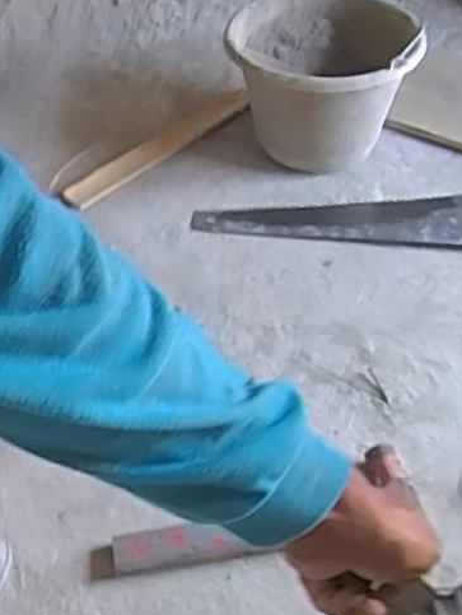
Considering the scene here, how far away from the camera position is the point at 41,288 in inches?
10.66

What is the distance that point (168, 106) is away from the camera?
114.1 centimetres

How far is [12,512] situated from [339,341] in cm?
37.7

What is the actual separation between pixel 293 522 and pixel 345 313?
525mm

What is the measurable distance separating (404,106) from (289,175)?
231 millimetres

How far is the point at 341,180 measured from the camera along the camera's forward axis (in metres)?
1.01

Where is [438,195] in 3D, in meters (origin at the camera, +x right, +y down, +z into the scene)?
(0.267, -0.144, 1.006)

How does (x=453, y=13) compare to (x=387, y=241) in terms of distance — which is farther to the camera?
(x=453, y=13)

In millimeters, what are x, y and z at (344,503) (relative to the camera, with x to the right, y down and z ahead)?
(55, 95, 378)

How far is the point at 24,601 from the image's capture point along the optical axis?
0.67 m

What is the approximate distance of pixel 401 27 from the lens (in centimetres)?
100.1

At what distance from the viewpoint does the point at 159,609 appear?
2.194ft

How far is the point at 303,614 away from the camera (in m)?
0.67

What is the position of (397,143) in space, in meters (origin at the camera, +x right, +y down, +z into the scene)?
(0.229, -0.225, 1.073)

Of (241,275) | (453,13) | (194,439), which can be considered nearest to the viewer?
(194,439)

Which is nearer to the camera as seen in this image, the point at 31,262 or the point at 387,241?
the point at 31,262

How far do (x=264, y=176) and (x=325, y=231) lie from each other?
12.5cm

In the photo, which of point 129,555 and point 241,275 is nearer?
point 129,555

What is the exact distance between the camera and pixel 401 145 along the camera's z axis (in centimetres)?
107.4

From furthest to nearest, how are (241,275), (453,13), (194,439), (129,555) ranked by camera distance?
(453,13) > (241,275) > (129,555) > (194,439)

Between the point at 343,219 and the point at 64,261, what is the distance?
72.3 centimetres

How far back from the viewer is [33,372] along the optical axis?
0.27m

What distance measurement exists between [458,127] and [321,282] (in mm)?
356
